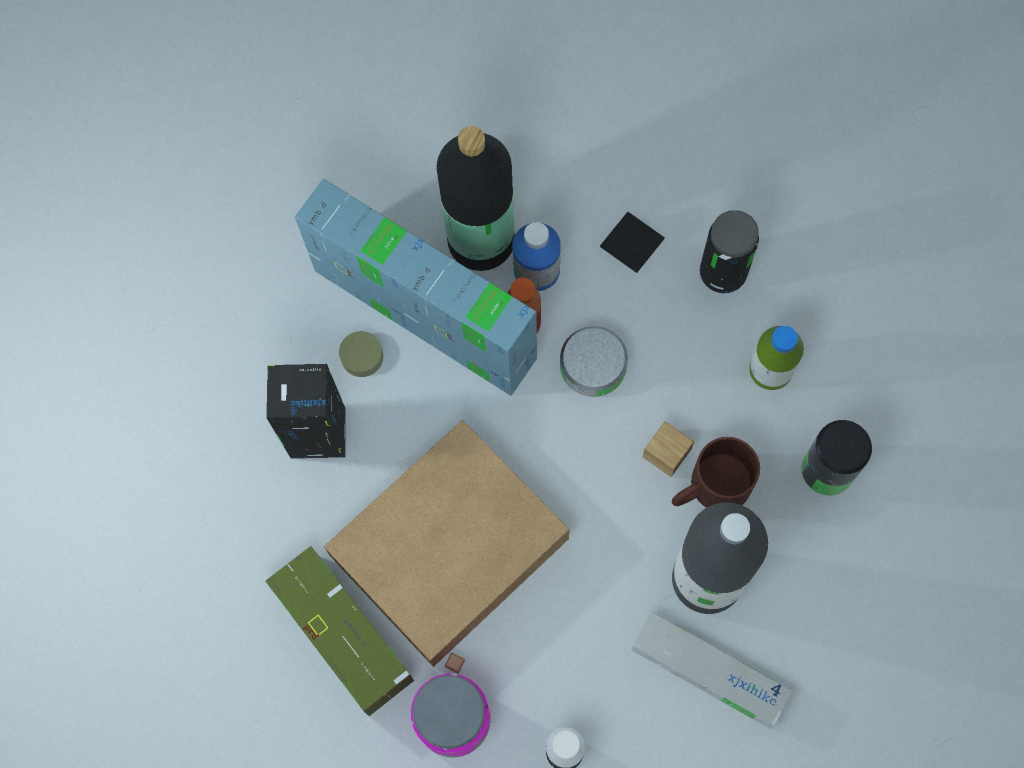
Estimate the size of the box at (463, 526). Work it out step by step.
Real span ≈ 22.8 cm
Opposite edges: (378, 607), (517, 476)
Span in pixels = √((517 - 378)² + (607 - 476)²) = 191 px
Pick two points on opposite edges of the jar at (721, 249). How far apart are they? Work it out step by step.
Real span ≈ 5.9 cm
Opposite edges: (705, 245), (752, 257)
Span in pixels = √((752 - 705)² + (257 - 245)²) = 49 px
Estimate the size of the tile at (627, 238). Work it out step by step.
Real span ≈ 5.9 cm
Opposite edges: (614, 228), (650, 255)
Span in pixels = √((650 - 614)² + (255 - 228)²) = 45 px
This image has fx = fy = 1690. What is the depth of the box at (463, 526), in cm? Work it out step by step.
Distance from the camera = focal length × real span / span in pixels = 1690 × 22.8 / 191 = 201.7 cm
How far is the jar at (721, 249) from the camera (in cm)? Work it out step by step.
Distance from the camera = focal length × real span / span in pixels = 1690 × 5.9 / 49 = 203.5 cm
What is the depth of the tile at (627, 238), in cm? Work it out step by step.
Distance from the camera = focal length × real span / span in pixels = 1690 × 5.9 / 45 = 221.6 cm
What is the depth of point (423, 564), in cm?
200.8
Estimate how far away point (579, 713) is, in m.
2.02
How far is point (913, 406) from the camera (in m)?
2.12
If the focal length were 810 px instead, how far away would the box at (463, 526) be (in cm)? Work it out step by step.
Distance from the camera = focal length × real span / span in pixels = 810 × 22.8 / 191 = 96.7 cm
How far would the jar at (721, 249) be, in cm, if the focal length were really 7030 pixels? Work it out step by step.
Distance from the camera = focal length × real span / span in pixels = 7030 × 5.9 / 49 = 846.5 cm
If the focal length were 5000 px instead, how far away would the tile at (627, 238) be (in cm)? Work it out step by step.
Distance from the camera = focal length × real span / span in pixels = 5000 × 5.9 / 45 = 655.6 cm
